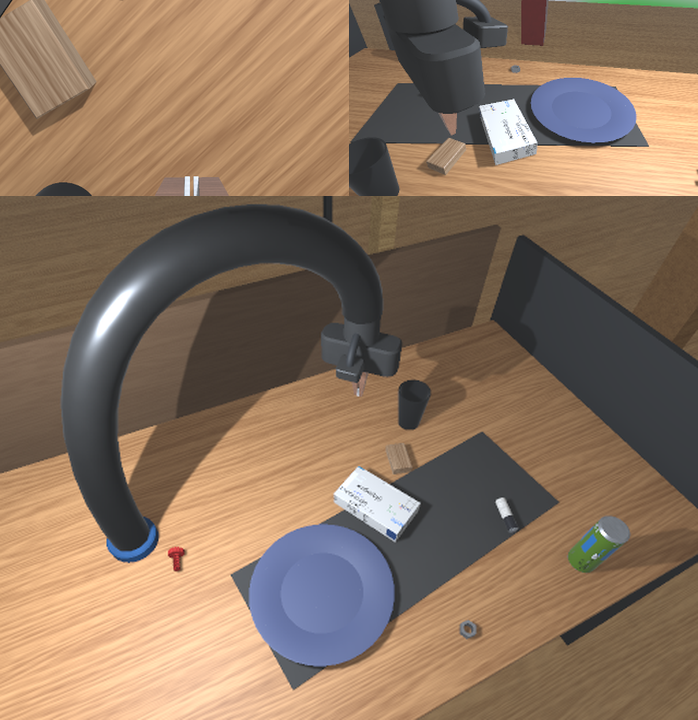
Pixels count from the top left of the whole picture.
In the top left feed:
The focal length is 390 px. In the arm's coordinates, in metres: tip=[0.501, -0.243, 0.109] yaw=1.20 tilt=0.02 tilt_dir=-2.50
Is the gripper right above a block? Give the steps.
Block: at (38, 56)
Where the gripper would land: (194, 66)
Gap right in the picture ~ -0.101 m
Gap up in the picture ~ 0.010 m
Picture right, in the arm's axes = (cos(yaw), sin(yaw)) = (cos(1.20), sin(1.20)) = (0.362, 0.932)
Picture up, in the arm's axes = (-sin(yaw), cos(yaw)) = (-0.932, 0.362)
Move = gap right * picture right + gap up * picture up = -0.101 * (0.362, 0.932) + 0.010 * (-0.932, 0.362) = (-0.046, -0.091) m
New position = tip + move = (0.501, -0.243) + (-0.046, -0.091) = (0.455, -0.334) m
Distance to move = sqrt((-0.046)**2 + (-0.091)**2) = 0.102 m
Lined up (within 0.02 m)? 0.102 >= 0.02, so no
